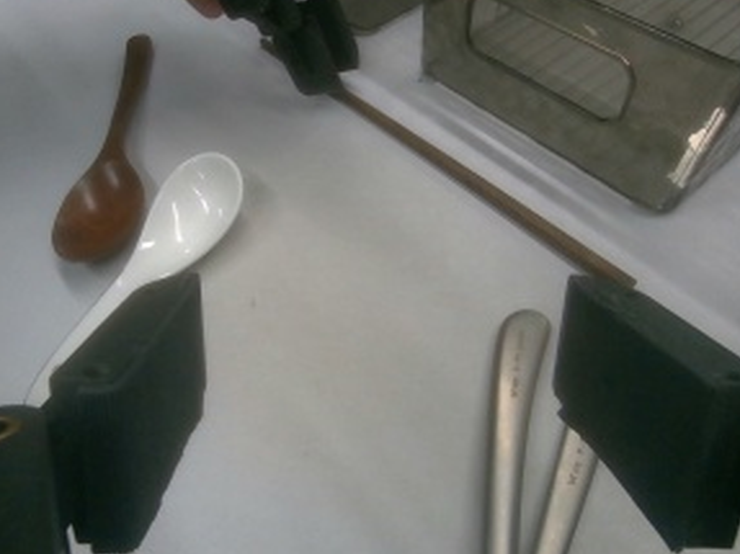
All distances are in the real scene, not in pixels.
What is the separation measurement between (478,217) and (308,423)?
0.390 ft

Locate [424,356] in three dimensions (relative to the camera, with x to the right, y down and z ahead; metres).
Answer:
(0.020, 0.031, 0.218)

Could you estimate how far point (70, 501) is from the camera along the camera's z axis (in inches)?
2.48

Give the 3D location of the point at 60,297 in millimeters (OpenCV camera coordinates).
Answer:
(-137, 9, 239)

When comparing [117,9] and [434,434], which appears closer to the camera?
[434,434]

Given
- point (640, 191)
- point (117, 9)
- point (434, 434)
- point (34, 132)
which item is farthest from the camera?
point (117, 9)

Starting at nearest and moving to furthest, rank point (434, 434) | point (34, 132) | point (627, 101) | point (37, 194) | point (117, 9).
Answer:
point (434, 434), point (627, 101), point (37, 194), point (34, 132), point (117, 9)

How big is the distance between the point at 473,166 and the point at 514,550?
0.168m

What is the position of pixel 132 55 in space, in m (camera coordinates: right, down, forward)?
(-0.145, -0.136, 0.330)

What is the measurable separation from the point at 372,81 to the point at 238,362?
0.179 metres

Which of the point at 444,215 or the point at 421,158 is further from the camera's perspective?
the point at 421,158

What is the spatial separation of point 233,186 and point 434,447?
0.453 ft

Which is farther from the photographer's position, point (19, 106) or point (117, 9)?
point (117, 9)

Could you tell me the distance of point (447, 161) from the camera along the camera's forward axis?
10.83 inches

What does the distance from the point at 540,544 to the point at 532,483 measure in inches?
0.78

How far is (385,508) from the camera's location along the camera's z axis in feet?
0.617

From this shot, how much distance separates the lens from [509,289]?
0.234m

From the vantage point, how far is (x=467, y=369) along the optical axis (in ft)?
0.705

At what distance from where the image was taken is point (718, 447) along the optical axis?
0.070 m

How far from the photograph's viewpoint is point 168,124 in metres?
0.299

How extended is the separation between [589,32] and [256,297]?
0.168 meters

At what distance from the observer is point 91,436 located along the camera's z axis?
0.204ft

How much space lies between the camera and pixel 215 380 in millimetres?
215
